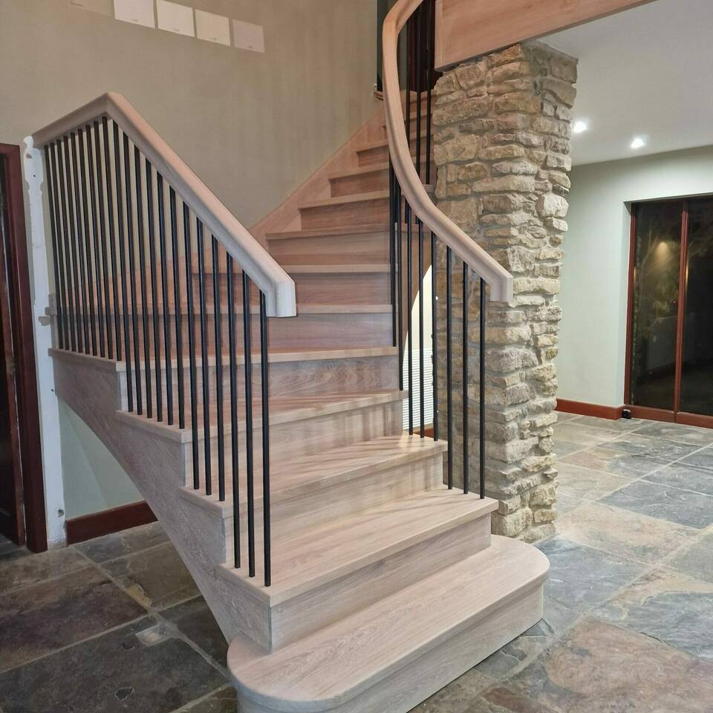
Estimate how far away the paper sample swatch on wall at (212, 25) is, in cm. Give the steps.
Edge pixels: (196, 9), (229, 46)
True span: about 27.0 cm
Span in pixels = sqrt((229 - 196)^2 + (46 - 9)^2) = 50 px
Focal length: about 630 px
Distance from the camera = focal length * true span / span in pixels = 630 * 27.0 / 50 = 340.2 cm
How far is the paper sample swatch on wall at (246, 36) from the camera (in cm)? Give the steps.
Edge pixels: (248, 22), (248, 51)
True span: about 16.2 cm
Span in pixels = 51 - 22 = 29 px
Distance from the camera = focal length * true span / span in pixels = 630 * 16.2 / 29 = 351.9 cm
